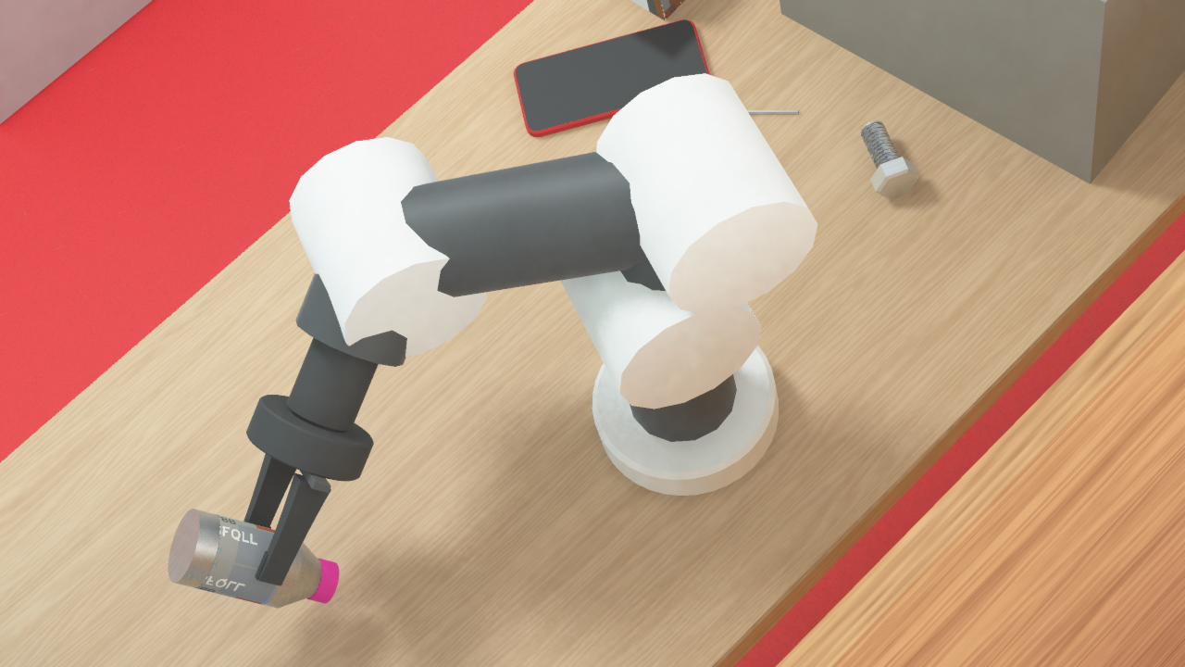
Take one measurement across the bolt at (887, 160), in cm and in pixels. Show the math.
True size: about 6.3 cm
Opposite edges: (870, 122), (902, 194)
Size in the image = sqrt((902 - 870)^2 + (194 - 122)^2) = 79 px
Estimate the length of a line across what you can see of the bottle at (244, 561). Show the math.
True size: about 11.8 cm
Opposite edges: (172, 543), (337, 584)
Size in the image = sqrt((337 - 172)^2 + (584 - 543)^2) = 170 px
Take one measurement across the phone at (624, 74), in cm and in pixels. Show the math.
True size: about 15.5 cm
Opposite edges: (520, 102), (703, 53)
Size in the image = sqrt((703 - 520)^2 + (102 - 53)^2) = 189 px
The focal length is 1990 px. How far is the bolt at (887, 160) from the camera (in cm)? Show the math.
Distance = focal length * true size / size in the image = 1990 * 6.3 / 79 = 158.7 cm
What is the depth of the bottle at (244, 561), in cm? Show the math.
Distance = focal length * true size / size in the image = 1990 * 11.8 / 170 = 138.1 cm
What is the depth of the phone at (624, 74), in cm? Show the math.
Distance = focal length * true size / size in the image = 1990 * 15.5 / 189 = 163.2 cm
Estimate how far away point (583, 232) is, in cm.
125.7
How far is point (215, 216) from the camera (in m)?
2.518
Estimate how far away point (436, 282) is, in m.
1.313
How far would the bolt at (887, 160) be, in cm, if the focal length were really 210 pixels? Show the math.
Distance = focal length * true size / size in the image = 210 * 6.3 / 79 = 16.7 cm
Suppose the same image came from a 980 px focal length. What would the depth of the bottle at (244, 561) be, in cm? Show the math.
Distance = focal length * true size / size in the image = 980 * 11.8 / 170 = 68.0 cm
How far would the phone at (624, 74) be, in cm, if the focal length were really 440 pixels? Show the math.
Distance = focal length * true size / size in the image = 440 * 15.5 / 189 = 36.1 cm
